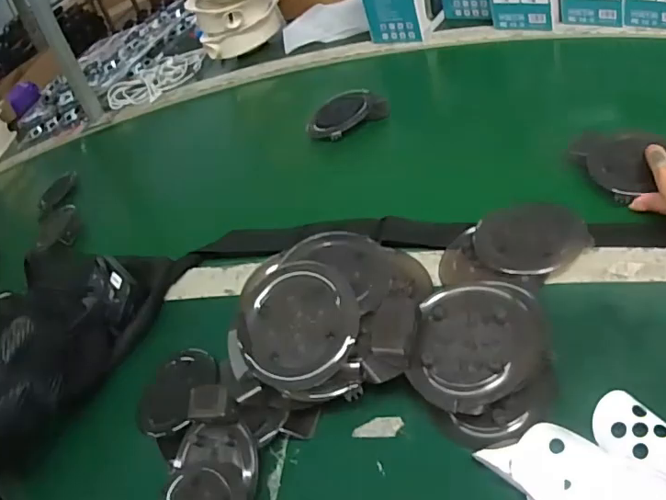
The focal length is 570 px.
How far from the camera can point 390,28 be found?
0.78 meters

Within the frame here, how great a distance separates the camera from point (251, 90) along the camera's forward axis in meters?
1.00

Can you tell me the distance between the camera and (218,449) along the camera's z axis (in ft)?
1.33

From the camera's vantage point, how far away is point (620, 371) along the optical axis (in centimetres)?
33.3

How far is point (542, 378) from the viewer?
1.172 feet

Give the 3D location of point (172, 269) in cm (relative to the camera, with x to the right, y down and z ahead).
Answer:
(-17.8, 1.4, 60.3)

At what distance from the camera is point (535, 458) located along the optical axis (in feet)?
1.04

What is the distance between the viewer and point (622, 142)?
1.519 feet

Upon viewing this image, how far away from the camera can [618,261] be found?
39.7cm

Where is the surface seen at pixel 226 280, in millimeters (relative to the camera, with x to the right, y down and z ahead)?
(-107, 26, 560)

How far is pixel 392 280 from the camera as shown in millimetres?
431
